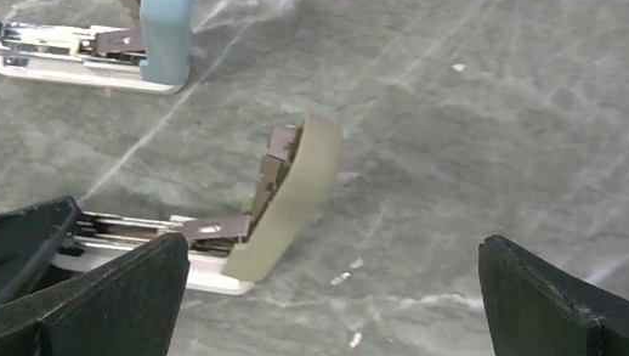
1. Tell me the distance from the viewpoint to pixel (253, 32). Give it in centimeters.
Approx. 29.3 cm.
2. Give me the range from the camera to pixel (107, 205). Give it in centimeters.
Approx. 29.0 cm.
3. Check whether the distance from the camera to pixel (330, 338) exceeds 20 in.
No.
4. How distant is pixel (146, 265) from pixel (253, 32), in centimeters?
Approx. 19.6 cm.
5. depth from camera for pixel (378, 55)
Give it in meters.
Approx. 0.285 m.
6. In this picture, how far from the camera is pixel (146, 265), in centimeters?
Approx. 12.4 cm.
